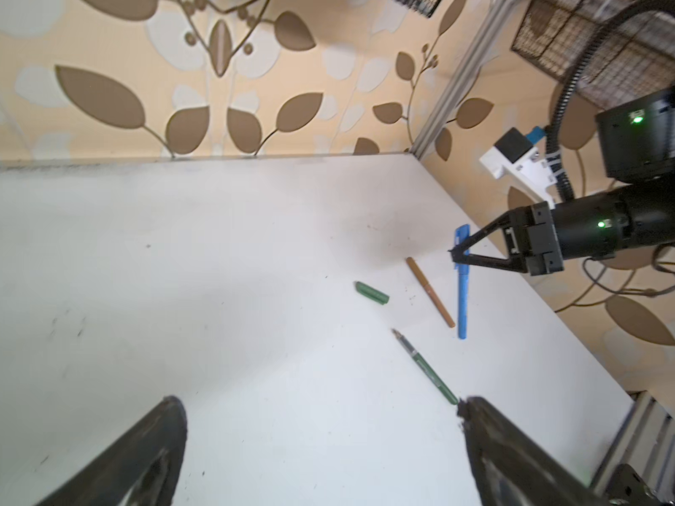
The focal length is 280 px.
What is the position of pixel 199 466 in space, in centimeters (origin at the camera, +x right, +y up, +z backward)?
(-13.6, -19.7, -27.2)

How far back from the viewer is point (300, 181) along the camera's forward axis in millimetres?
590

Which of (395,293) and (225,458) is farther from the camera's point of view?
(395,293)

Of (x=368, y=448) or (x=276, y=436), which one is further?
(x=368, y=448)

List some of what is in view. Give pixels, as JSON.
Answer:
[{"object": "capped blue felt-tip pen", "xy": [463, 302]}]

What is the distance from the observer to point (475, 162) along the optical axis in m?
0.78

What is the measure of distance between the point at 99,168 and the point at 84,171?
0.02 m

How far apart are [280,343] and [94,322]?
0.21 m

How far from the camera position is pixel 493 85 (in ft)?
2.34

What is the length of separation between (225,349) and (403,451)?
247 millimetres

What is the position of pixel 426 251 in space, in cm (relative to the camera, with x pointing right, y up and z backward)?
(18.5, 0.3, -59.8)

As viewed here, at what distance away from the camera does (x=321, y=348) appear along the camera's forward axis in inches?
15.31

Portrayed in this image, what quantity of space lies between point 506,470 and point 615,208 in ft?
1.00

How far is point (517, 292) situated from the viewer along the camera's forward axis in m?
0.62

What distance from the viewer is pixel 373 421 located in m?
0.36

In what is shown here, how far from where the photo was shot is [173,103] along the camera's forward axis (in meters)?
0.46

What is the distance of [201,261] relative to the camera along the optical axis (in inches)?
15.79

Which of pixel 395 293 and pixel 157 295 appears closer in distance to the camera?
pixel 157 295
